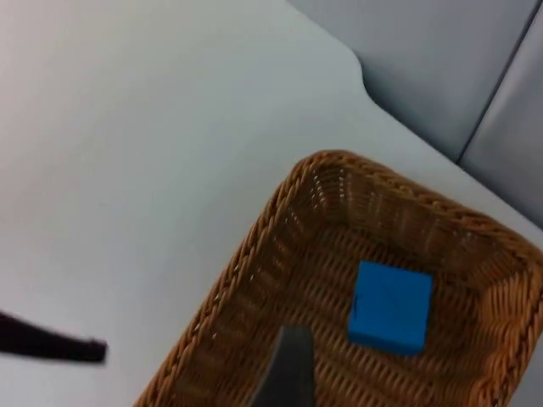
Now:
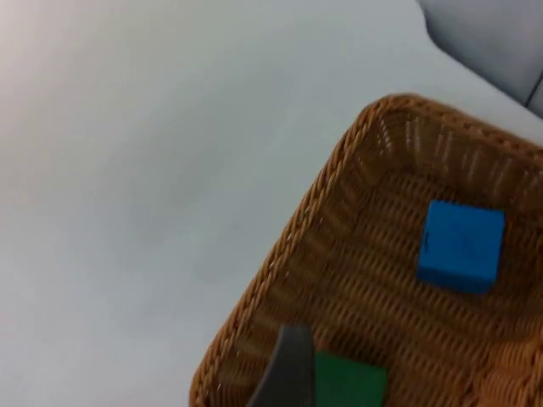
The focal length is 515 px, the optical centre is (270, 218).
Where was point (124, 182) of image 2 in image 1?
[44, 229]
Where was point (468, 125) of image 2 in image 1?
[399, 185]
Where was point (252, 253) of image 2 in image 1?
[180, 309]
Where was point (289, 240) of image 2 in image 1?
[217, 300]
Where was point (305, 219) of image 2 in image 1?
[234, 277]
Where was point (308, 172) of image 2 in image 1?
[242, 223]
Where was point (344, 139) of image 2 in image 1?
[276, 194]
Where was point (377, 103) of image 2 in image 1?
[311, 158]
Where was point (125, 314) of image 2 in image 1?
[38, 375]
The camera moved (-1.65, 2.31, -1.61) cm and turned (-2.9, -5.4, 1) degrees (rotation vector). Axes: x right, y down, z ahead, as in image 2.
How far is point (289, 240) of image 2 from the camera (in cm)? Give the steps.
Match in image 1: (217, 300)
Lens distortion: small
With the camera's turn undone = (217, 300) rotated by (2.9, 5.4, -1) degrees = (267, 274)
Shift in y = 274 - 240 = 34 px
Pixels from centre = 274 - 218 = 56 px
Depth = (focal length × move down - pixels from centre × move ahead) / shift = (515 × 2.31 - 56 × (-1.61)) / 34 = (1189.65 - (-90.16)) / 34 = 1279.81 / 34 = 37.6 cm
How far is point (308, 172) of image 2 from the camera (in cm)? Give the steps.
Match in image 1: (242, 223)
Lens distortion: small
With the camera's turn undone = (242, 223) rotated by (2.9, 5.4, -1) degrees = (290, 197)
Shift in y = 197 - 172 = 25 px
Pixels from centre = 197 - 218 = -21 px
Depth = (focal length × move down - pixels from centre × move ahead) / shift = (515 × 2.31 - (-21) × (-1.61)) / 25 = (1189.65 - 33.81) / 25 = 1155.84 / 25 = 46.2 cm
